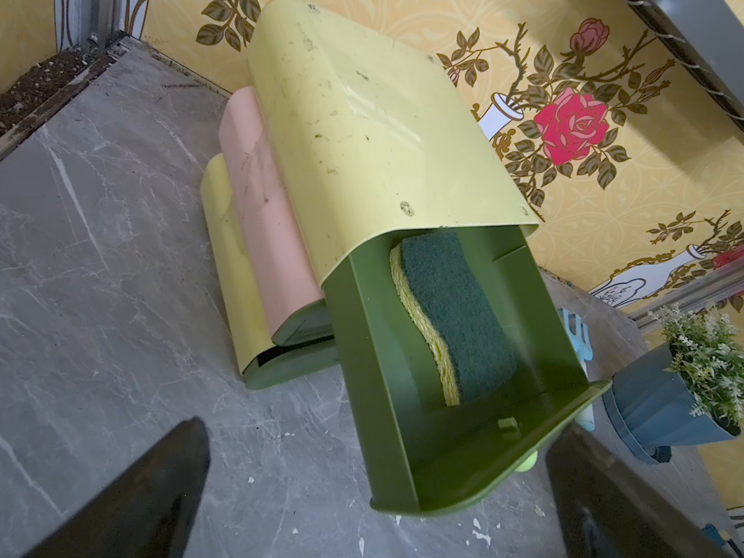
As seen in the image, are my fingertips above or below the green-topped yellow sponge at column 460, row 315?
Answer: Below.
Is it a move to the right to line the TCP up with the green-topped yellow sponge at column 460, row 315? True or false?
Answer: True.
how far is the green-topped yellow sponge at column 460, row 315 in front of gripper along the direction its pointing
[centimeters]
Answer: Approx. 14.5 cm.
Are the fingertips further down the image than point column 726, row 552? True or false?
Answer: False.
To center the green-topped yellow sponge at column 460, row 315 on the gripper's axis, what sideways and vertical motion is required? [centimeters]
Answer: 6.2 cm right, 7.7 cm down.
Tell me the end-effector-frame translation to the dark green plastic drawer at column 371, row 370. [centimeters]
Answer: 0.1 cm left, 5.0 cm down, 7.1 cm forward.
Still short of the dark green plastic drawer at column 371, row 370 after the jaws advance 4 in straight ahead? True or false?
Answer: False.
